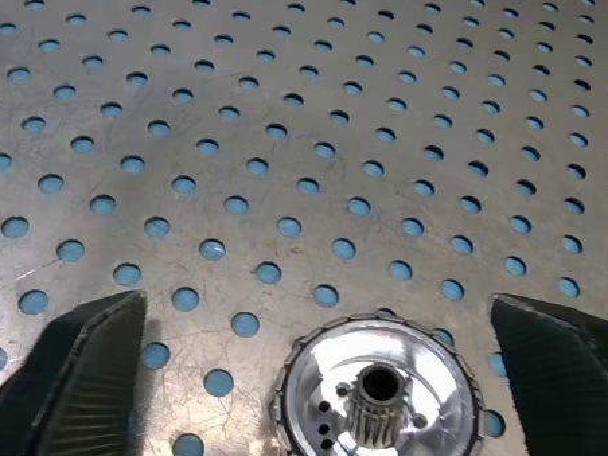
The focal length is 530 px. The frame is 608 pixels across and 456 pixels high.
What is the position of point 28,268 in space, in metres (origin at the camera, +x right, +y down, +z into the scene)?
(-0.066, 0.010, 0.121)

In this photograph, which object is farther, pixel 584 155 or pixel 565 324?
pixel 584 155

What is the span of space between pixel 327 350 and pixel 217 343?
0.029 m

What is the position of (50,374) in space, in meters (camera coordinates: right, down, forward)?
(-0.033, 0.019, 0.066)

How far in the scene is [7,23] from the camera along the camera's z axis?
16.9 centimetres

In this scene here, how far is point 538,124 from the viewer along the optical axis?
197 mm

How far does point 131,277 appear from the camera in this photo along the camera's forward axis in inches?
4.96

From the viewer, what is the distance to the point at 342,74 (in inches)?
7.38

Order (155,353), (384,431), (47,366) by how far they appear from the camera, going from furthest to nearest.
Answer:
(155,353) → (384,431) → (47,366)

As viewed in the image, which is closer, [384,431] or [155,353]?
[384,431]

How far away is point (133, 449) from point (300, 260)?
6.2cm

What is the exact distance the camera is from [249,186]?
150 mm

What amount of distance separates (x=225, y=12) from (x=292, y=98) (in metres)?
0.046

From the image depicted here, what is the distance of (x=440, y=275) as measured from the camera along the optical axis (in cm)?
14.7

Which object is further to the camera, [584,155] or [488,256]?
[584,155]

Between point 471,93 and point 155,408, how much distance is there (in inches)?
6.02

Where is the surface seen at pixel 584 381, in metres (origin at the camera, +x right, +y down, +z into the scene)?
(0.039, 0.021, 0.076)

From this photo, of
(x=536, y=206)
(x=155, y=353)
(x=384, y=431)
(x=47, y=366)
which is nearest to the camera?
(x=47, y=366)

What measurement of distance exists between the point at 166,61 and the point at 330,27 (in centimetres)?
6.5

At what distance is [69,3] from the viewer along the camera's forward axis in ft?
0.592

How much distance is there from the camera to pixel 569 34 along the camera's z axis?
234mm

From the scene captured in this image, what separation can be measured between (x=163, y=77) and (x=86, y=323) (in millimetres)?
111

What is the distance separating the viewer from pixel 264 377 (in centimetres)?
11.9
